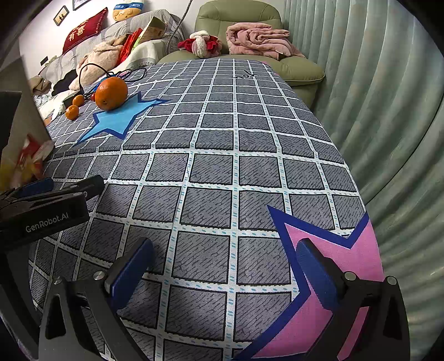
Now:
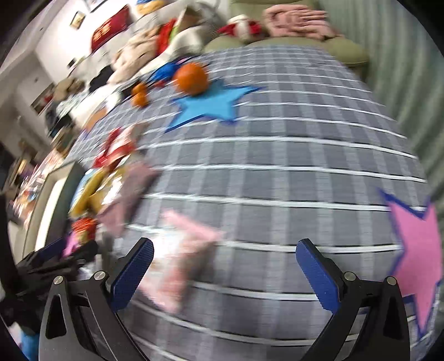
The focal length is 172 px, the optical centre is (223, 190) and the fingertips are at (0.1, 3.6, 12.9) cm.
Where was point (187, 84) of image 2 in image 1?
[101, 99]
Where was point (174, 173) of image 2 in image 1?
[63, 184]
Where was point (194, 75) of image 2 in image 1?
[107, 89]
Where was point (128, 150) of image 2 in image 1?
[43, 162]
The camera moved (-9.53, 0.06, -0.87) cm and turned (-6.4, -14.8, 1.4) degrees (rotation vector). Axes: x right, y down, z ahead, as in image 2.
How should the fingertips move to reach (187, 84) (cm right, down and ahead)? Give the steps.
In image 1: (101, 99)
Lens distortion: too large to triangulate
Depth by eye ≈ 23.3 cm
Right of the camera ≈ -5.9 cm
Down from the camera ≈ -16.9 cm
From the fingertips = (right, down, depth) - fingertips = (-5.9, -16.9, 23.3) - (0.1, 3.6, 12.9) = (-6.0, -20.5, 10.4) cm
Would the fingertips close on that exact spot? no
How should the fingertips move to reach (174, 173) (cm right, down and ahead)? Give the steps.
In image 1: (63, 184)
Lens distortion: too large to triangulate
Depth by eye ≈ 19.1 cm
Right of the camera ≈ -5.7 cm
Down from the camera ≈ -1.9 cm
From the fingertips = (right, down, depth) - fingertips = (-5.7, -1.9, 19.1) - (0.1, 3.6, 12.9) = (-5.8, -5.5, 6.2) cm
Would the fingertips close on that exact spot? no
